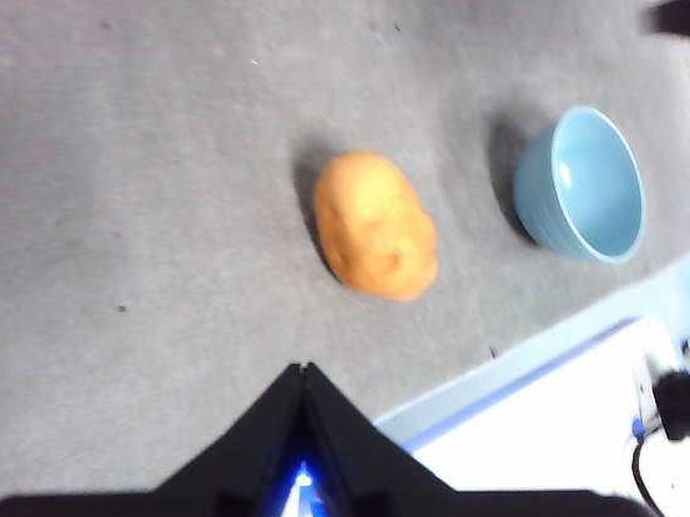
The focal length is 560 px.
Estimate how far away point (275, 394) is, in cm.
11.2
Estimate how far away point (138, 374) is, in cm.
27.4
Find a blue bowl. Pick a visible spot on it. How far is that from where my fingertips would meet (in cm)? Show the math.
Where the fingertips would meet: pixel (305, 403), depth ≈ 12.3 cm
Blue bowl: pixel (578, 189), depth ≈ 48.9 cm
Forward = object depth - fingertip depth = 48.9 - 12.3 = 36.6 cm
Right of the fingertips ≈ 23.8 cm
Down from the fingertips ≈ -9.8 cm
Straight-line distance = √(forward² + right² + down²) = √(36.6² + 23.8² + (-9.8)²) = 44.7 cm
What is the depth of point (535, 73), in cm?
50.2
